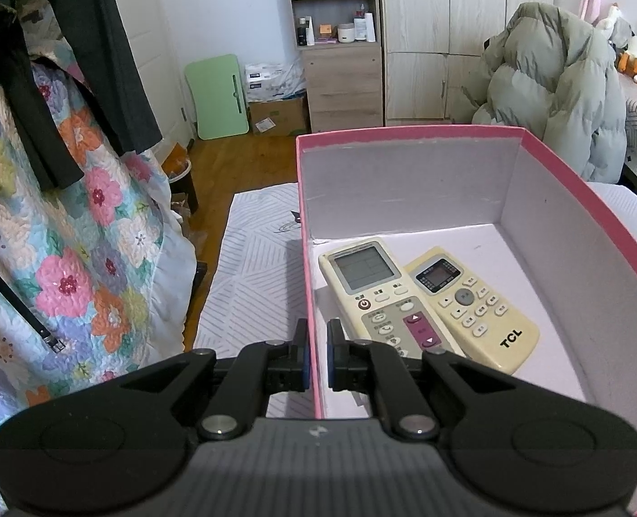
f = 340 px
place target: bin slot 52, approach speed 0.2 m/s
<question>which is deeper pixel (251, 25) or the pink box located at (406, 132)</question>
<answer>pixel (251, 25)</answer>
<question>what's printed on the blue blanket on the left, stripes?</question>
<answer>no, it's flowers</answer>
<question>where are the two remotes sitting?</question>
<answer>The two remotes are inside the white box with the pink rim.</answer>
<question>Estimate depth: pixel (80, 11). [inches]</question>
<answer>17.1</answer>
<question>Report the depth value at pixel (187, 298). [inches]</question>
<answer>43.1</answer>
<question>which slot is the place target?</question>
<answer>bin slot 52</answer>
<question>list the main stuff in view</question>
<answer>remotes, open box, floral blanket, puffer jacket, green board, cabinets, gripper</answer>
